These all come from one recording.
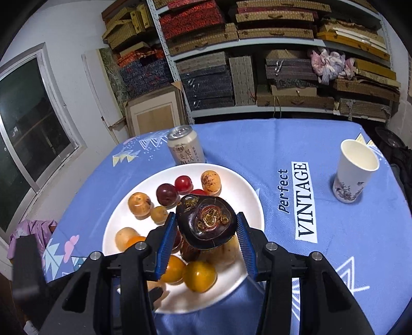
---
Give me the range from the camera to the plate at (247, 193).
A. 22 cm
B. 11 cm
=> A. 22 cm
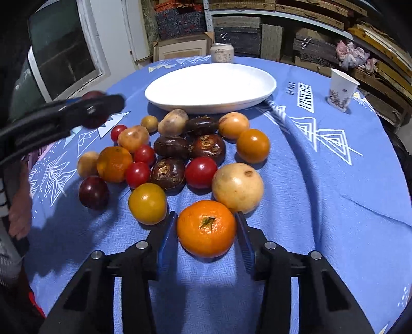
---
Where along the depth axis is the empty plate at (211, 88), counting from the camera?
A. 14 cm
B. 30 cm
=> B. 30 cm
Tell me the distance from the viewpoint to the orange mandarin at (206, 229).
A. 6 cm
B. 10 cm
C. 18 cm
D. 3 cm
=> B. 10 cm
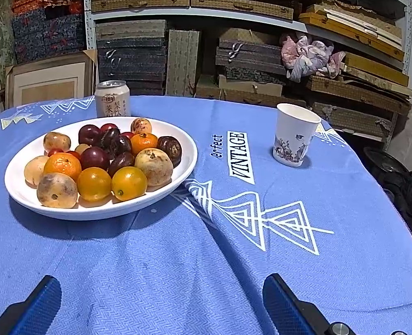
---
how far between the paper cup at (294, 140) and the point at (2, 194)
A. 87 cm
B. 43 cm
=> B. 43 cm
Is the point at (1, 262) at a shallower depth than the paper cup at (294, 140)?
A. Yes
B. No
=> A. Yes
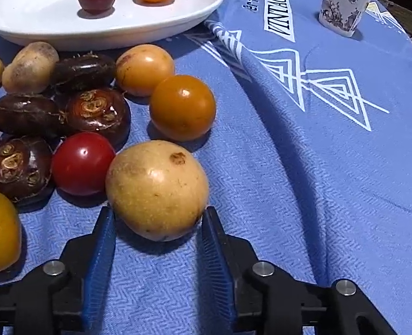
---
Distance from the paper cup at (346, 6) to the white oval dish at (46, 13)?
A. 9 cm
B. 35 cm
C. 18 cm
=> B. 35 cm
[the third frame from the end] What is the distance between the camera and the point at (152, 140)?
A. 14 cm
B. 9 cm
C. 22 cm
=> C. 22 cm
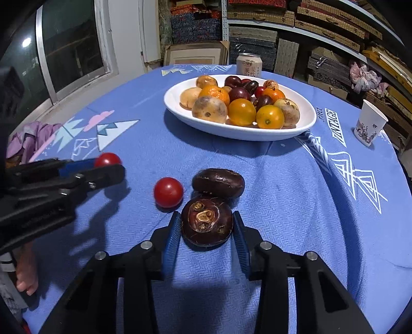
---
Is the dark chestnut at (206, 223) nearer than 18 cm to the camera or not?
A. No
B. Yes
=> B. Yes
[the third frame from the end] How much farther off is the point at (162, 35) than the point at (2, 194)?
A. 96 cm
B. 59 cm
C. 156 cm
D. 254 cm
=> A. 96 cm
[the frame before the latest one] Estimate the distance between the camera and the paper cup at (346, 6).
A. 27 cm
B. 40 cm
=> A. 27 cm
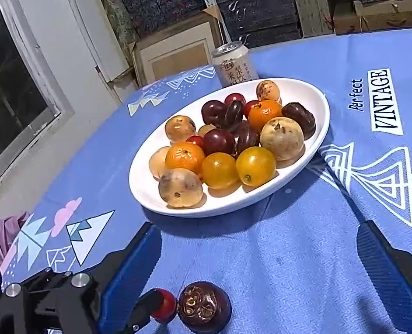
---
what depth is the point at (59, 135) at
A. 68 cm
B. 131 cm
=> B. 131 cm
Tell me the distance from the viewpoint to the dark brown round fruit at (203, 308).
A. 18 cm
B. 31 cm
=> A. 18 cm
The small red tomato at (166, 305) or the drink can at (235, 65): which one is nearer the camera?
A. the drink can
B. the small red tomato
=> B. the small red tomato
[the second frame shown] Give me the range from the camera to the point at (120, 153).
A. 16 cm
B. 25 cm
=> A. 16 cm
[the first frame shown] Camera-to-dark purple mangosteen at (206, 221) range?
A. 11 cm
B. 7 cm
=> A. 11 cm
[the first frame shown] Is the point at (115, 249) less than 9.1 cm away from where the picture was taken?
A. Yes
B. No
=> B. No
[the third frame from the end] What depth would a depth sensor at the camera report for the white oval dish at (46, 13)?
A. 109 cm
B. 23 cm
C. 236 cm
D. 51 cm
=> B. 23 cm
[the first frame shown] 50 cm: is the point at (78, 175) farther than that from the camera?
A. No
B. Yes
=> B. Yes
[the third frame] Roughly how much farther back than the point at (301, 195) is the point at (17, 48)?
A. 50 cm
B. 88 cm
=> B. 88 cm
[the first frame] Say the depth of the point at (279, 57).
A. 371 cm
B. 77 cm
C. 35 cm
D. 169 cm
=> B. 77 cm
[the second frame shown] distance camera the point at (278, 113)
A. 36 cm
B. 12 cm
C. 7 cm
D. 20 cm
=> D. 20 cm
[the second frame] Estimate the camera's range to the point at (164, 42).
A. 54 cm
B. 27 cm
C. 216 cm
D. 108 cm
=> D. 108 cm
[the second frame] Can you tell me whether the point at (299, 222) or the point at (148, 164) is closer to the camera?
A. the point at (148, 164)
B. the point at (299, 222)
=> B. the point at (299, 222)
